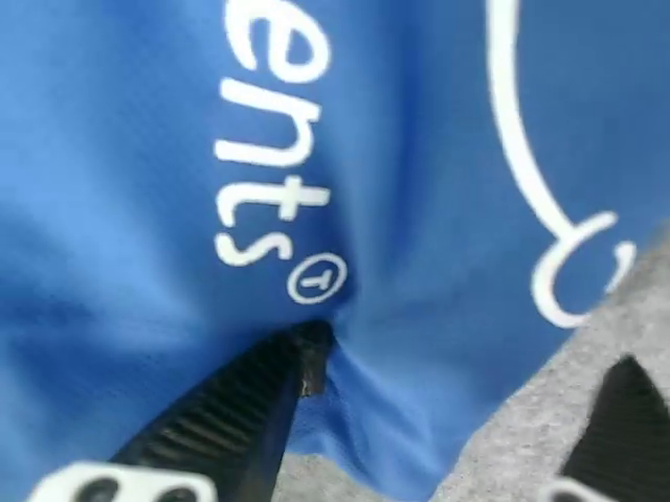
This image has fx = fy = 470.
**Give me the depth of point column 560, row 350. A rough figure will do. Tell me briefly.**
Roughly 13 centimeters from the viewpoint.

**As seen in the photo, which lies farther from the camera: point column 552, row 402 or point column 206, row 395? Answer in a sentence.**
Point column 552, row 402 is further.

**How much distance separates the camera from point column 468, row 454? A rough figure will do. Tell me briefly.**
Close to 15 centimeters.

**Say the depth of point column 541, row 410. A rough figure will do. Tell me briefly.**
About 14 centimeters.

**Which object has the greater depth, point column 645, row 250 or point column 477, row 441? Tell me briefly.**
Looks like point column 477, row 441.

**Find the distance between point column 477, row 441 and point column 206, row 395. A rough figure will do. Tell me briefly.**
Close to 9 centimeters.

